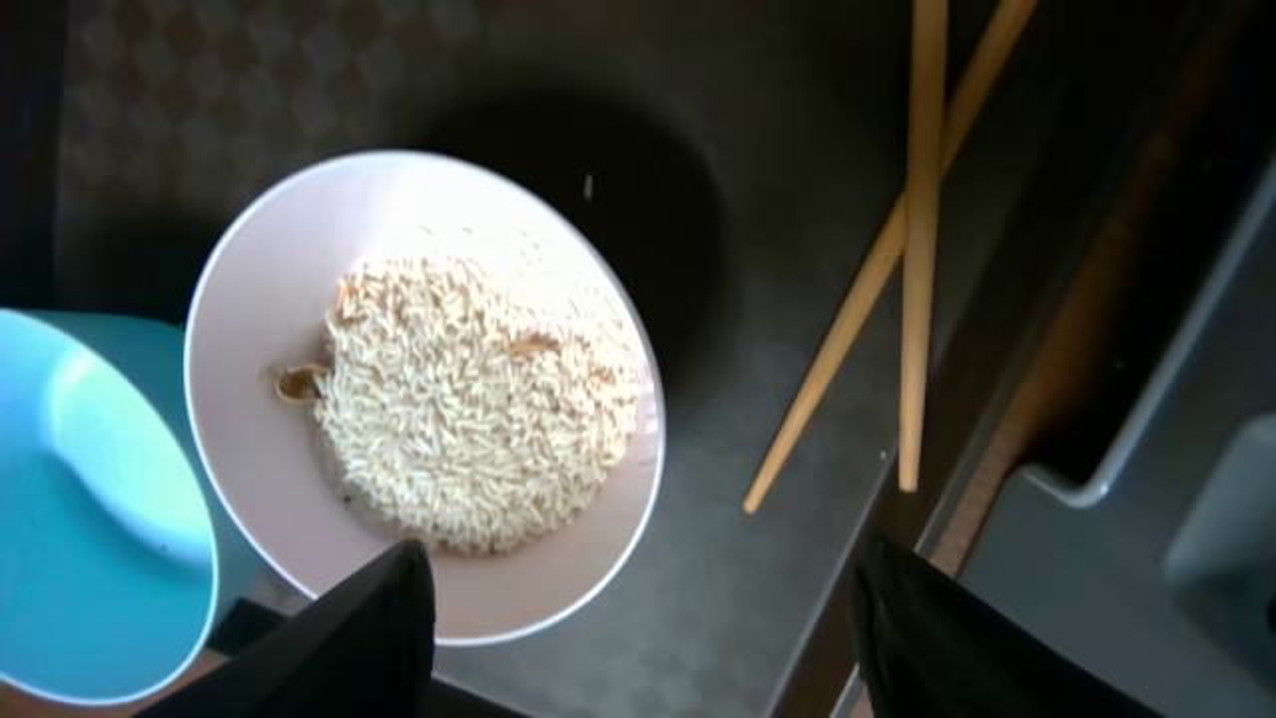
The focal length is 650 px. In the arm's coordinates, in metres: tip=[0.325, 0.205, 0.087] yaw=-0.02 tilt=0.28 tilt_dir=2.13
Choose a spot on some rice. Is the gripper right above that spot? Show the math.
Rice: pixel (481, 385)
Going straight down, the gripper lands at: (668, 468)
Gap right in the image: about -0.056 m
Gap up in the image: about 0.009 m
Image right, in the arm's axes = (cos(yaw), sin(yaw)) = (cos(-0.02), sin(-0.02)) = (1.000, -0.020)
Image up, in the arm's axes = (-sin(yaw), cos(yaw)) = (0.020, 1.000)
Move = gap right * image right + gap up * image up = -0.056 * (1.000, -0.020) + 0.009 * (0.020, 1.000) = (-0.056, 0.010) m
Target = tip + move = (0.325, 0.205) + (-0.056, 0.010) = (0.269, 0.215) m
Distance to move = sqrt((-0.056)^2 + 0.010^2) = 0.057 m
Lined up (within 0.02 m)? 0.057 >= 0.02, so no
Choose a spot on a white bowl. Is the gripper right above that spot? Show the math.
White bowl: pixel (347, 210)
Going straight down, the gripper lands at: (668, 468)
Gap right in the image: about -0.081 m
Gap up in the image: about 0.056 m
Image right, in the arm's axes = (cos(yaw), sin(yaw)) = (cos(-0.02), sin(-0.02)) = (1.000, -0.020)
Image up, in the arm's axes = (-sin(yaw), cos(yaw)) = (0.020, 1.000)
Move = gap right * image right + gap up * image up = -0.081 * (1.000, -0.020) + 0.056 * (0.020, 1.000) = (-0.080, 0.058) m
Target = tip + move = (0.325, 0.205) + (-0.080, 0.058) = (0.245, 0.263) m
Distance to move = sqrt((-0.080)^2 + 0.058^2) = 0.099 m
Lined up (within 0.02 m)? 0.099 >= 0.02, so no
